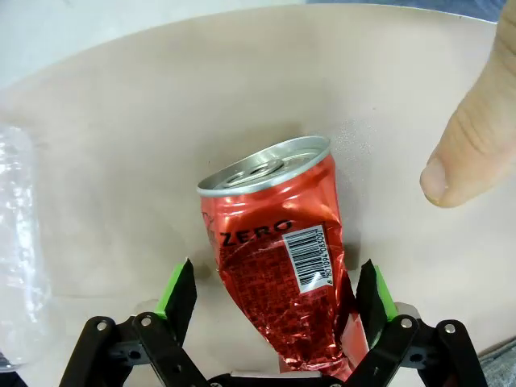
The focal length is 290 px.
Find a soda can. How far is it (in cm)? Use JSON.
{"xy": [271, 243], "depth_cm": 9.4}
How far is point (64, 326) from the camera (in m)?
0.168
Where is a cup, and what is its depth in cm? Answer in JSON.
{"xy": [18, 257], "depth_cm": 14.9}
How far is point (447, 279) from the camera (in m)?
0.155
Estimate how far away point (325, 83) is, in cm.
11.9
